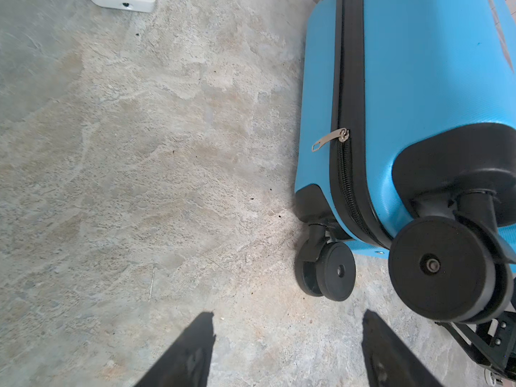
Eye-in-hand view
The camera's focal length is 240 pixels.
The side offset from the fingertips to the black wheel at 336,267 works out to 5.3 cm to the right.
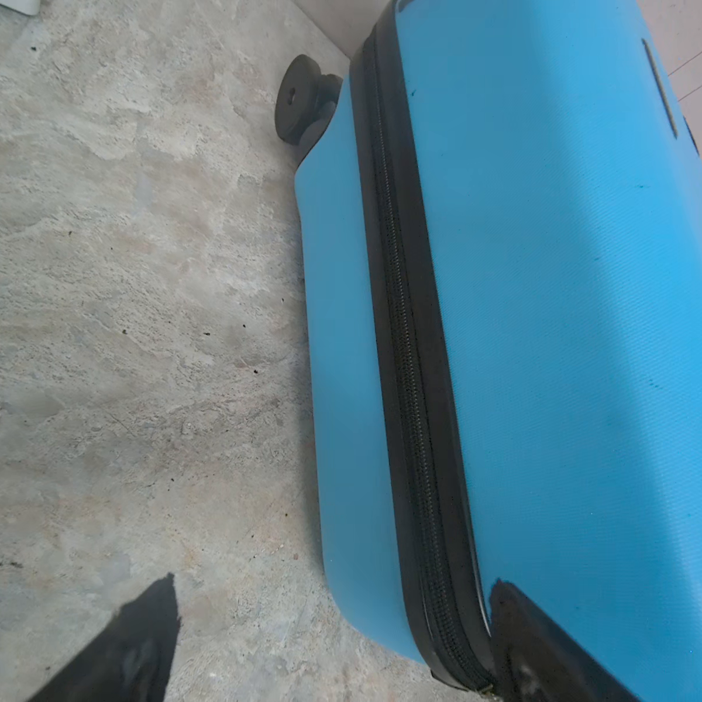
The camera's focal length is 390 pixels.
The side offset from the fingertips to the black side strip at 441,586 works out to 4.6 cm to the right.
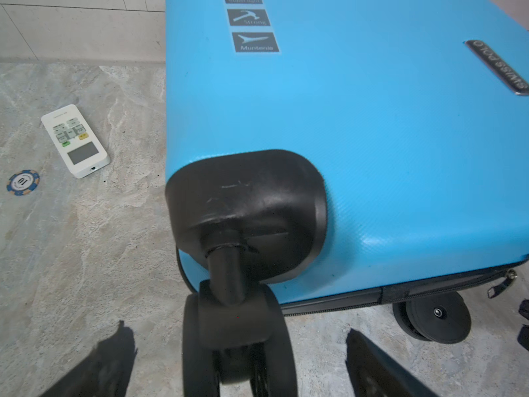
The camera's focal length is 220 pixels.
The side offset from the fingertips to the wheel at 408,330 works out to 20.3 cm to the right.
